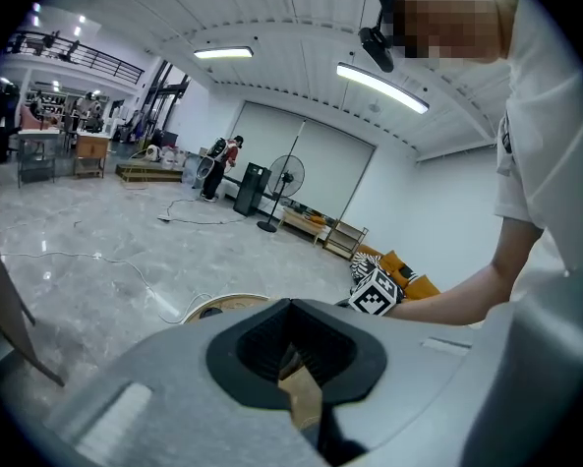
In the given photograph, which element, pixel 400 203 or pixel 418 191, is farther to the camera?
pixel 400 203

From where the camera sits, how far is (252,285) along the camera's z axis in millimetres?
1371

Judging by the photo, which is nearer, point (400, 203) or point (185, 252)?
point (185, 252)

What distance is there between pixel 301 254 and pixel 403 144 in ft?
10.966

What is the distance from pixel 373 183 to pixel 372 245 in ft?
4.678

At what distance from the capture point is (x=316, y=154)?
318.2cm

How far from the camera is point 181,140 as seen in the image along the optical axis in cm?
340.2

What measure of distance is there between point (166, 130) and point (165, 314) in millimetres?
5881

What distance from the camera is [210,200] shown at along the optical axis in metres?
2.966

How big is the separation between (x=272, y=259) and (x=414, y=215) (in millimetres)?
2754

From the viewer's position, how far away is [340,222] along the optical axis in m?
3.285

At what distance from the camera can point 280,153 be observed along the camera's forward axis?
10.923 feet

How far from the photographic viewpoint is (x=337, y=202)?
3.380 metres

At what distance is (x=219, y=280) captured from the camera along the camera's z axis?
4.066 ft

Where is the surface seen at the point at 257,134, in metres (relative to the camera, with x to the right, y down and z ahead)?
(-0.877, -2.537, 3.275)

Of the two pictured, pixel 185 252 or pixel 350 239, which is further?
pixel 350 239

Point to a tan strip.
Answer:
(303, 397)

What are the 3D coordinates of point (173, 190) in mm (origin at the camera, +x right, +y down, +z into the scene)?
(-2476, -883, 2534)
